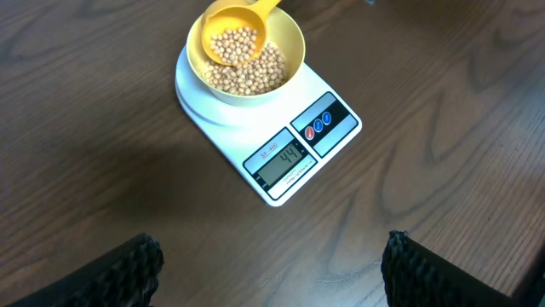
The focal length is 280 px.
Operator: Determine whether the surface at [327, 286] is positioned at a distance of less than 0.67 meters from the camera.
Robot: Yes
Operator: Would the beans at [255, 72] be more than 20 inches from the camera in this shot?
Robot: No
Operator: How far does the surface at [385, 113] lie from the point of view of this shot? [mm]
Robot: 365 millimeters
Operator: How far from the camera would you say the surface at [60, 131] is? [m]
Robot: 0.323 meters
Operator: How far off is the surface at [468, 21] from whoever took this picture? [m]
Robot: 0.432 meters
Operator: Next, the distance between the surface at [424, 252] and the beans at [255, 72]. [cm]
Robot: 26.8 centimeters
